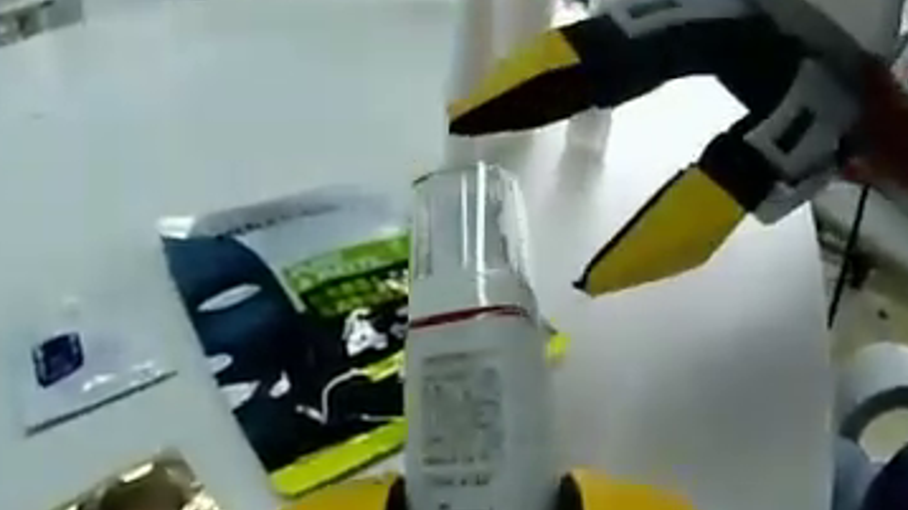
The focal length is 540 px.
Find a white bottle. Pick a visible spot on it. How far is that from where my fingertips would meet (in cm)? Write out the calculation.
Where the fingertips would meet: at (464, 438), depth ≈ 12.4 cm
White bottle: at (480, 452), depth ≈ 9.5 cm
Ahead = object depth - fingertip depth = 9.5 - 12.4 = -2.9 cm
Right of the fingertips ≈ 0.4 cm
Down from the fingertips ≈ -0.9 cm
Total distance = √(ahead² + right² + down²) = √((-2.9)² + 0.4² + (-0.9)²) = 3.1 cm
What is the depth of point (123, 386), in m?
0.150
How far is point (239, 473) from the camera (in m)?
0.134
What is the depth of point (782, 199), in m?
0.144
